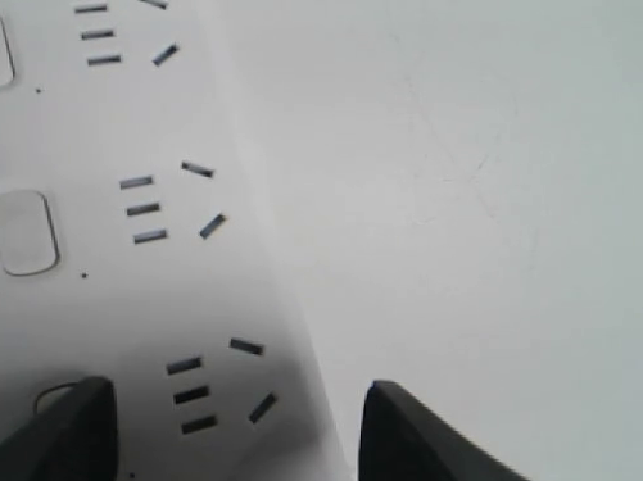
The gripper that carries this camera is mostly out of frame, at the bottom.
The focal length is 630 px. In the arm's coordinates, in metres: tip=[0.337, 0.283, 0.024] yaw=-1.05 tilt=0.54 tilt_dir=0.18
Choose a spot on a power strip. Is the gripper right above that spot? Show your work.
Power strip: at (111, 246)
Going straight down, the gripper lands at: (225, 450)
Gap right in the picture ≈ -0.024 m
Gap up in the picture ≈ 0.042 m
Picture right, in the arm's axes = (cos(yaw), sin(yaw)) = (cos(-1.05), sin(-1.05)) = (0.498, -0.867)
Picture up, in the arm's axes = (-sin(yaw), cos(yaw)) = (0.867, 0.498)
Move = gap right × picture right + gap up × picture up = -0.024 × (0.498, -0.867) + 0.042 × (0.867, 0.498) = (0.024, 0.042) m
New position = tip + move = (0.337, 0.283) + (0.024, 0.042) = (0.361, 0.325) m
Distance to move = √(0.024² + 0.042²) = 0.048 m
Lined up (within 0.02 m)? 0.048 ≥ 0.02, so no
